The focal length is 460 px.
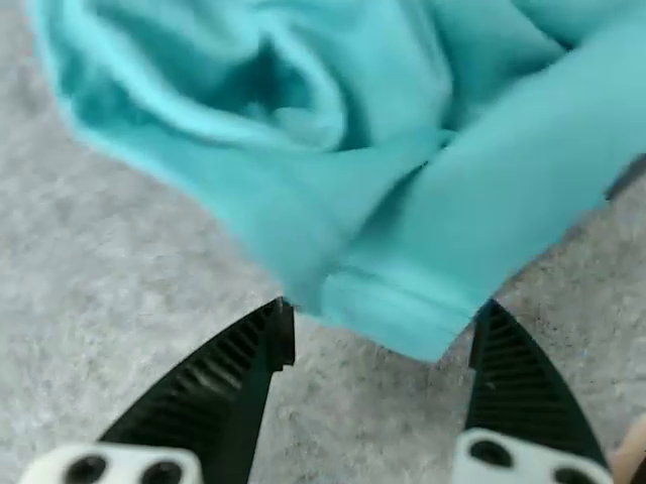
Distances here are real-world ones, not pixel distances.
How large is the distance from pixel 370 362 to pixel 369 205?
82 millimetres

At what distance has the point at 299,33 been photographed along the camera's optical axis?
0.139 m

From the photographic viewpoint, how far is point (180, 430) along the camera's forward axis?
0.083 metres

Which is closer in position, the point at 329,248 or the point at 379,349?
the point at 329,248

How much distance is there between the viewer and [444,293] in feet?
0.424

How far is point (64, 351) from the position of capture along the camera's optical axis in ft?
0.586

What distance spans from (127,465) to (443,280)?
0.090 m

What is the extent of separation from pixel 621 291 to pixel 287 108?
0.466 feet

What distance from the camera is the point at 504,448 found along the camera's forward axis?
0.074 metres

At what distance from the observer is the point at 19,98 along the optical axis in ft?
0.500

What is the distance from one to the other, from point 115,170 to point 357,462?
0.491 feet

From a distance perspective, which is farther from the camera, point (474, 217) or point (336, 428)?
point (336, 428)

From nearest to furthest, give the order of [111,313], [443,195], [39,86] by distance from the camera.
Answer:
[443,195] → [39,86] → [111,313]

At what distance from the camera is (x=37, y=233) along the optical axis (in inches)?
6.53

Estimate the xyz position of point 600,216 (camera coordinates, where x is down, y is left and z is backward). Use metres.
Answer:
(-0.008, -0.104, -0.166)

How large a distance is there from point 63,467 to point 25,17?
140 mm

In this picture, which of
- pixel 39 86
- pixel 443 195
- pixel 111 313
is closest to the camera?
pixel 443 195

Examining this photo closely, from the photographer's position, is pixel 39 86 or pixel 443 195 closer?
pixel 443 195

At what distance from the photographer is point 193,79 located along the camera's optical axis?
5.59 inches

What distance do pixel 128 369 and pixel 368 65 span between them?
5.64 inches

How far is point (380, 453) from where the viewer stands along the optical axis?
19.1cm

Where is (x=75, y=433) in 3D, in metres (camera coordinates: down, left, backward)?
(0.080, 0.097, -0.189)

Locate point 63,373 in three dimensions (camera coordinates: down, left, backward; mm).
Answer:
(54, 98, -181)
